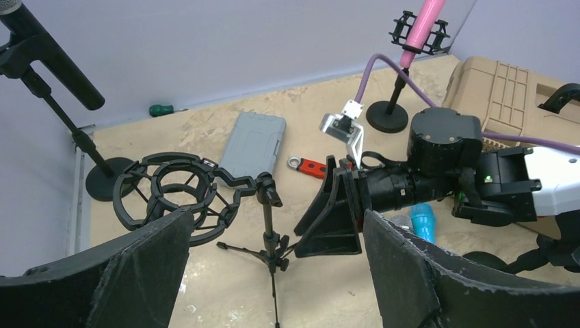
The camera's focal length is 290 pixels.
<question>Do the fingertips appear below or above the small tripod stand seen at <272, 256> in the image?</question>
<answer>above</answer>
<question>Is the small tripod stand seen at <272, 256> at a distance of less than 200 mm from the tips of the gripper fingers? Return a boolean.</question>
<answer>false</answer>
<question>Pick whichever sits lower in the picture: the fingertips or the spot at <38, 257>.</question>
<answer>the spot at <38, 257></answer>
